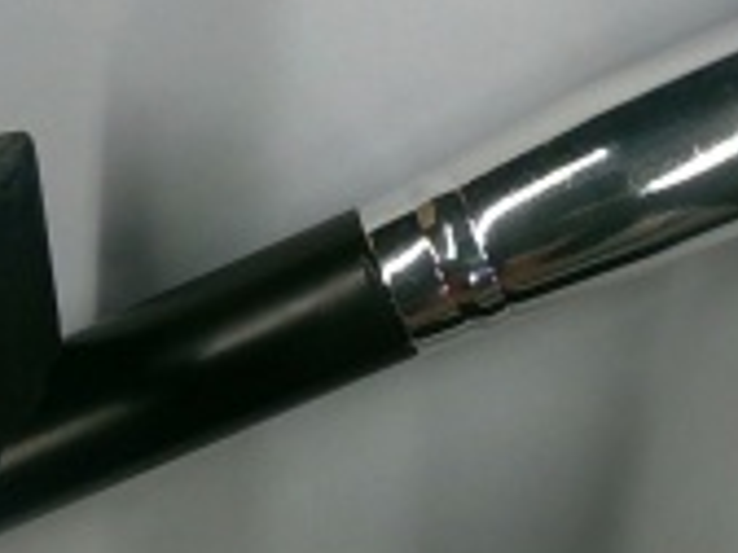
(1) What's the distance to the spot at pixel <459, 37> from the camera position, in cm?
Solution: 10.4 cm
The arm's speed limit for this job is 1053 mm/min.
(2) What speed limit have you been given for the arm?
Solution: 1053 mm/min
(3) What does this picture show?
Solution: It shows a close-up of a slim object, likely a makeup brush, with a glossy black handle joined to a shiny silver metal part, against a plain grey background.
(4) Give the depth of the spot at pixel <261, 10> relative to the camera. [cm]
Solution: 10.3 cm
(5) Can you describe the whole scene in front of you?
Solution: A slim object with a black handle and a shiny, grooved metal section runs diagonally across the view, rising toward the right. A dark shape, possibly part of your gripper, shows at the left edge. The background is a plain, blurry grey with soft shadows.
(6) How much distance lies between the spot at pixel <37, 265> and the makeup brush at <604, 190>, point to point, in cm?
Solution: 5.4 cm
(7) what's the real distance the spot at pixel <173, 379> to the spot at pixel <98, 528>
[cm]
Solution: 2.9 cm
